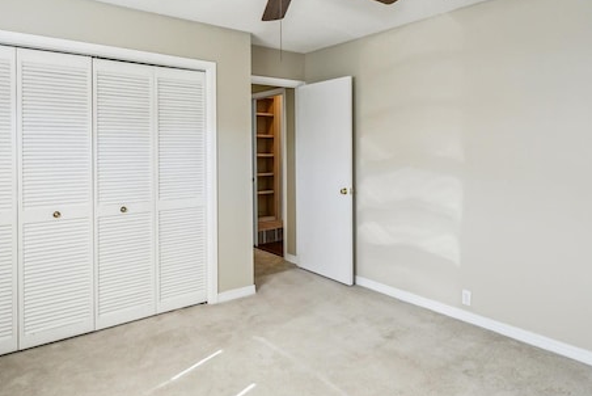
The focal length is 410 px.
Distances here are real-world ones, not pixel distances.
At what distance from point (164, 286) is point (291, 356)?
1.34 metres

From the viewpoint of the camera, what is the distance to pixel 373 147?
3969 millimetres

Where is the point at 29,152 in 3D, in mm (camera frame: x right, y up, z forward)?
(-1822, 317, 2850)

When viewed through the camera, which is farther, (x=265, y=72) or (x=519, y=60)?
(x=265, y=72)

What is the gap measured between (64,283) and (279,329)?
1592 millimetres

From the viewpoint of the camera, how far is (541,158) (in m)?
2.77

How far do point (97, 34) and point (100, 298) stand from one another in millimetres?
1973

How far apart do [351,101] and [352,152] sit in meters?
0.51

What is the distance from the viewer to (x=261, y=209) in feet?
21.4

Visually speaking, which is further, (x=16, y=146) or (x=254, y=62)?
(x=254, y=62)

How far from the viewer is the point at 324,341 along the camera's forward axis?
3.01 m

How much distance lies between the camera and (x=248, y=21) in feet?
11.3

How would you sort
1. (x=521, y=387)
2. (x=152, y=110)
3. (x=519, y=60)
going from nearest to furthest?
(x=521, y=387) → (x=519, y=60) → (x=152, y=110)

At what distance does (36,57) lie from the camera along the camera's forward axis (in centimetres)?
282

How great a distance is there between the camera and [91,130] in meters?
3.07

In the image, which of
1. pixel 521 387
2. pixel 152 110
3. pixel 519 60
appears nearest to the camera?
pixel 521 387

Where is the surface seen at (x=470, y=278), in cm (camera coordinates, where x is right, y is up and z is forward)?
(137, -62, 326)

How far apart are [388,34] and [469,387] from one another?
2892 mm

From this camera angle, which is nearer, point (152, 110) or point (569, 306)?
point (569, 306)

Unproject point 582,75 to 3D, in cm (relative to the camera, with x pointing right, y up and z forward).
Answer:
(182, 78, 253)

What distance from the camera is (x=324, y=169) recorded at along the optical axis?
435 cm

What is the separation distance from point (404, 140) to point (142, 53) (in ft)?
7.61

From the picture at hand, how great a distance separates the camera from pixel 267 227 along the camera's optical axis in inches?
236
